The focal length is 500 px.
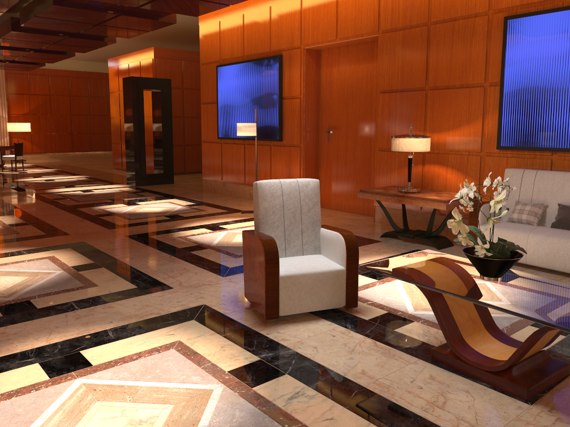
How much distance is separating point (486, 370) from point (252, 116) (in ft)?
23.3

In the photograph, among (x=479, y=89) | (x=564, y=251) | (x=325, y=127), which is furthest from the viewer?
(x=325, y=127)

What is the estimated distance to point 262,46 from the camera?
8.75 m

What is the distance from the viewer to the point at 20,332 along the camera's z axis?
3412 millimetres

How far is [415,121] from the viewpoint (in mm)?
6527

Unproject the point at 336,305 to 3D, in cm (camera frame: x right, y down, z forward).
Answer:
(38, 67, 372)

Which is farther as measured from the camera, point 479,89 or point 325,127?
point 325,127

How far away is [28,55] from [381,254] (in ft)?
40.3

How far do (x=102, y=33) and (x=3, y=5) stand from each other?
247 cm

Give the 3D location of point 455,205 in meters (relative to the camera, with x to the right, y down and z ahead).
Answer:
(1.84, -0.09, 5.43)

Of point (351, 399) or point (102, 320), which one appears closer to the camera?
point (351, 399)

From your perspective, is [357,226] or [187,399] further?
[357,226]

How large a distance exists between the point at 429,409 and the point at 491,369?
0.47 metres

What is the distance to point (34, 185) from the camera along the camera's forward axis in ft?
38.4

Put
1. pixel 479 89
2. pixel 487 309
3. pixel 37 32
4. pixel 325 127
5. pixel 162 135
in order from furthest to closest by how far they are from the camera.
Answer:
pixel 162 135 > pixel 37 32 > pixel 325 127 > pixel 479 89 > pixel 487 309

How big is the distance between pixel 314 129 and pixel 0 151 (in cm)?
1128

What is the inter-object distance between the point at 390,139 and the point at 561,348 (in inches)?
162

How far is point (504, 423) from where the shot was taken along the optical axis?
2.39 metres

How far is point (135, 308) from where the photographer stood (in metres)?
3.86

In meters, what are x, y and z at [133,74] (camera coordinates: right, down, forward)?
(-4.43, -4.06, 14.49)

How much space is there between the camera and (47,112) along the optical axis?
68.2ft

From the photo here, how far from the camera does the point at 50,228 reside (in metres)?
6.86

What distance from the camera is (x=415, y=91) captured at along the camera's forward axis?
647 centimetres
